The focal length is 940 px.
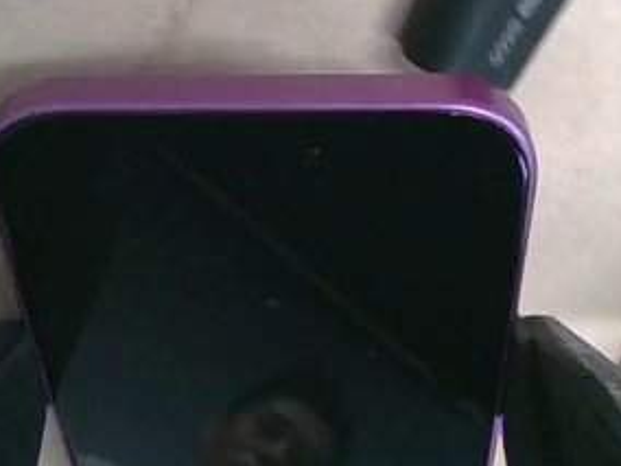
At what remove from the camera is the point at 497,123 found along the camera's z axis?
11.6 centimetres

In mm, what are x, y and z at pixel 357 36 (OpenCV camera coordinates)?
(8, -31, 148)

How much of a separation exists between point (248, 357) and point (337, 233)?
2.7cm

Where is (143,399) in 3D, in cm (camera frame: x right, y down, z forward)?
(-2.6, 2.6, 14.9)

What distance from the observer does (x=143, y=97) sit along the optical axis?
4.61 inches

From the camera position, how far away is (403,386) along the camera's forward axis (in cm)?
14.7

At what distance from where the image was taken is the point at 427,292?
13.4cm

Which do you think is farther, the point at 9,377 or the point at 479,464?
the point at 479,464

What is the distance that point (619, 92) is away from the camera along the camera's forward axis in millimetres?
190

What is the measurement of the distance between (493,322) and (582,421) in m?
0.032

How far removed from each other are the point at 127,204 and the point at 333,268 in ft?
0.097

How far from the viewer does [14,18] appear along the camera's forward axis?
11.9cm

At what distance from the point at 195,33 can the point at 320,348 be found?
50 millimetres

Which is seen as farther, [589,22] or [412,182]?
[589,22]

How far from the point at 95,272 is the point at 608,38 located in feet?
0.353

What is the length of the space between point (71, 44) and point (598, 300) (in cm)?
16.0

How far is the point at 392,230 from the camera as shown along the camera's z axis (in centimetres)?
12.7

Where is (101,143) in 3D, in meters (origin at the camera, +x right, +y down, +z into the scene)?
(-0.026, -0.011, 0.118)

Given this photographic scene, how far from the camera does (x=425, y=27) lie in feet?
0.475

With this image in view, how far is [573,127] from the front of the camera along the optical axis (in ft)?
0.623

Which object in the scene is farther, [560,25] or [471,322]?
[560,25]
